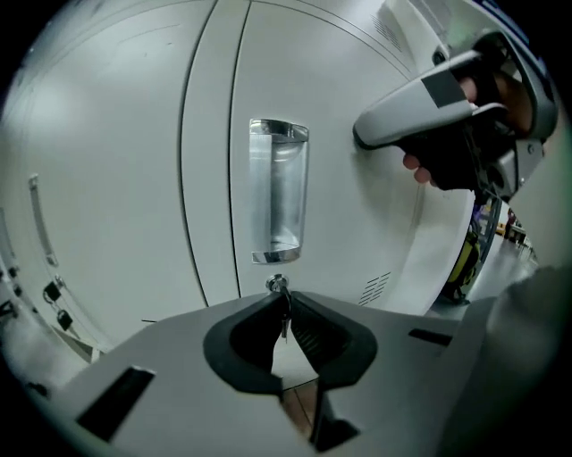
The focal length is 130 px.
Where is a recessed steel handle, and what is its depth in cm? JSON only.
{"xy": [277, 191], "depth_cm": 10.2}
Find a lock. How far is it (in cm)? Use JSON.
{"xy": [277, 285], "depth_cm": 13.5}
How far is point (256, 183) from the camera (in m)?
0.10
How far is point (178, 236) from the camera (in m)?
0.09
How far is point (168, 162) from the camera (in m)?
0.07
